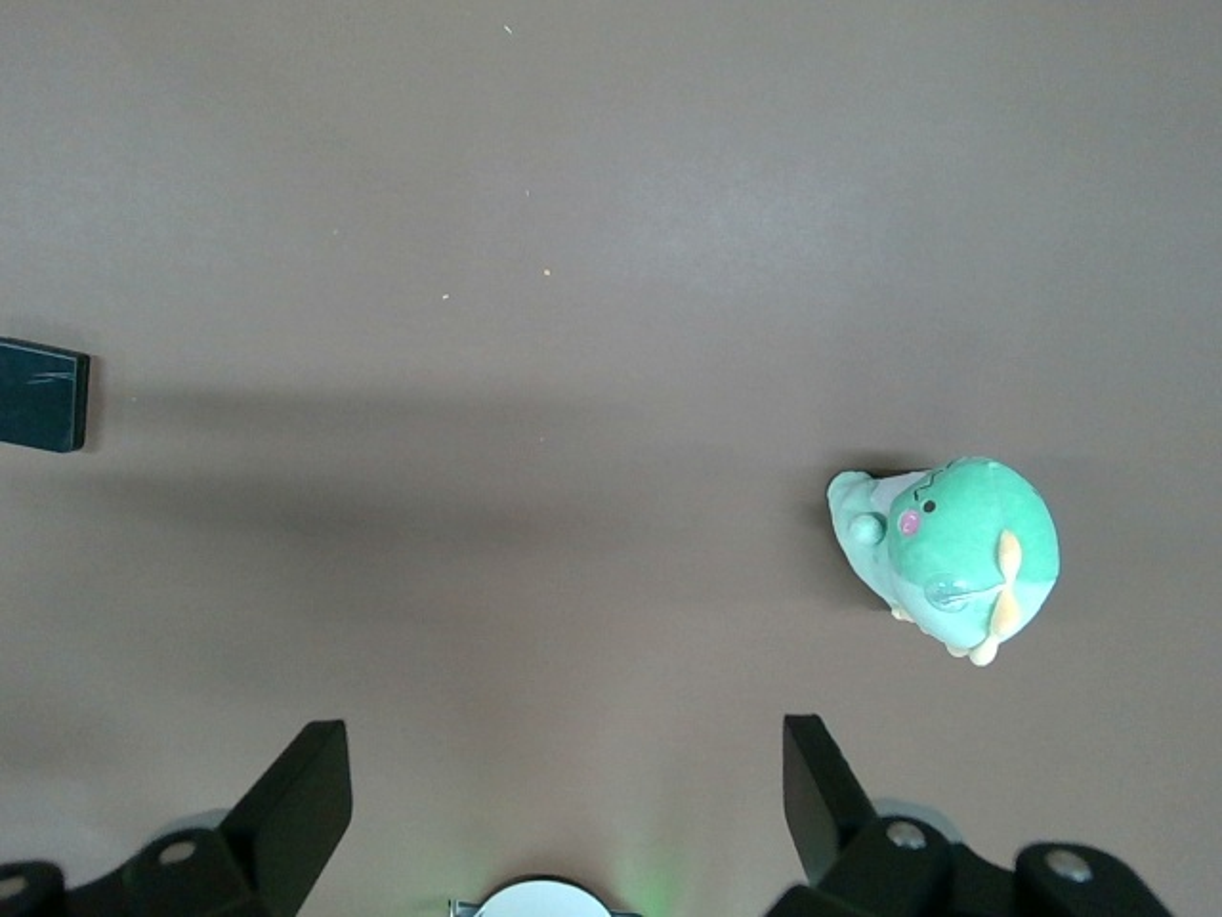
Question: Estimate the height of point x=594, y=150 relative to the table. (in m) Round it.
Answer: 0.00

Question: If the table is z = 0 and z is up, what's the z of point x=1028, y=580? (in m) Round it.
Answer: 0.18

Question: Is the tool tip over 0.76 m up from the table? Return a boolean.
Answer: false

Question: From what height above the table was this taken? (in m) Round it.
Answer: 0.60

